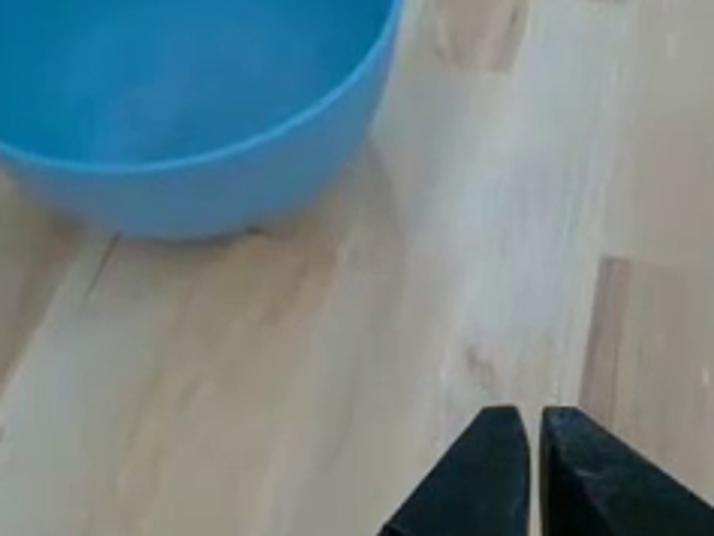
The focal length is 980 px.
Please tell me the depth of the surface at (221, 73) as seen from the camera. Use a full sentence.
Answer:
Seen from the camera, the surface at (221, 73) lies at a depth of 38.3 cm.
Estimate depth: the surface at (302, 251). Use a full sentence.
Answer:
From where the picture was taken, the surface at (302, 251) is about 34.1 cm away.
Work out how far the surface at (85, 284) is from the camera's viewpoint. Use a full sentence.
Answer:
By my estimate, the surface at (85, 284) is 34.3 cm from the camera.
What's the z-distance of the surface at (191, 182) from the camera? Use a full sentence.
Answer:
The surface at (191, 182) appears at a camera distance of 28.0 cm.
